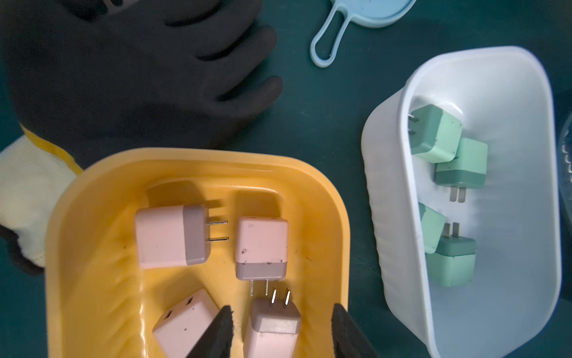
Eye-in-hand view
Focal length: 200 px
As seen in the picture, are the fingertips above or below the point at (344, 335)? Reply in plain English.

The fingertips appear above the point at (344, 335) in the picture.

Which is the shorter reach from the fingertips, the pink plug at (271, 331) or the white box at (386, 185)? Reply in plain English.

For the pink plug at (271, 331) versus the white box at (386, 185), the item nearer the tool tip is the pink plug.

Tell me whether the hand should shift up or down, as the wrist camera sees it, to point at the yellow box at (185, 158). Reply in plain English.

Seen from the hand camera, aiming at the yellow box at (185, 158) calls for a shift up.

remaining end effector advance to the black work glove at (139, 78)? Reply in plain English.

The black work glove at (139, 78) lies ahead of the gripper tips, along the gripper axis, by 3.3 inches.

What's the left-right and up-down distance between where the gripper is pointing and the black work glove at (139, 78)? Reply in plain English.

The in-plane displacement between the gripper axis and the black work glove at (139, 78) amounts to 3.6 inches left and 3.6 inches up.

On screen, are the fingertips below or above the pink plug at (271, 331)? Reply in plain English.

The fingertips appear above the pink plug at (271, 331) in the 2D image.

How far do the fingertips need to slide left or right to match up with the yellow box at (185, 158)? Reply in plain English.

The lateral shift required before the jaws line up with the yellow box at (185, 158) is 2.1 inches left.

